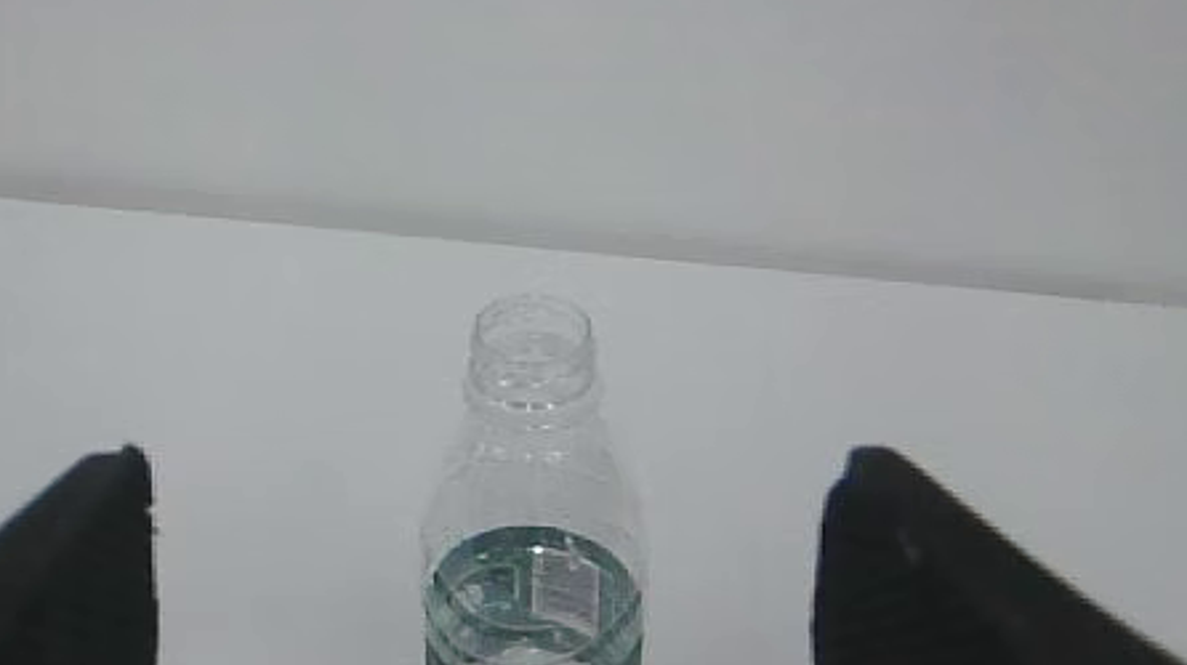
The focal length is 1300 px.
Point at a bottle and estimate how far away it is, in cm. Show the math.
Pixel: (528, 535)
Edge pixels: (423, 584), (643, 577)
Size in the image = √((643 − 423)² + (584 − 577)²) = 220 px
Physical size ≈ 5.6 cm
Distance from the camera = focal length × physical size / size in the image = 1300 × 5.6 / 220 = 33.1 cm
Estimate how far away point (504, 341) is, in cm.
30.5
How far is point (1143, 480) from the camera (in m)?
0.502
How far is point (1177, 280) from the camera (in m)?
0.619
